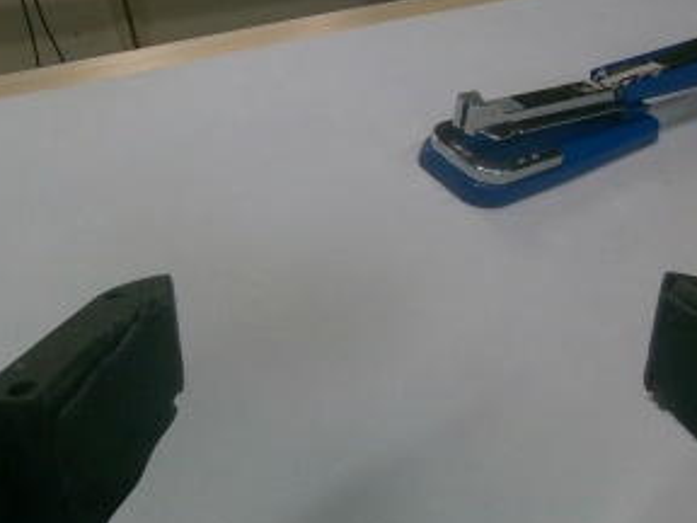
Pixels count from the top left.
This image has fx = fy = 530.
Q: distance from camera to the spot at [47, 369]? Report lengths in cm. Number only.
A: 6.5
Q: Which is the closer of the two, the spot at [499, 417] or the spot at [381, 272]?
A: spot at [499, 417]
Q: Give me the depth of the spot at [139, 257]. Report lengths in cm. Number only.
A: 21.4
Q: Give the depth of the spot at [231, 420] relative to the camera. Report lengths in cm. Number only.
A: 16.1
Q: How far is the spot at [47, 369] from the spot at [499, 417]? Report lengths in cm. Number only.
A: 13.3
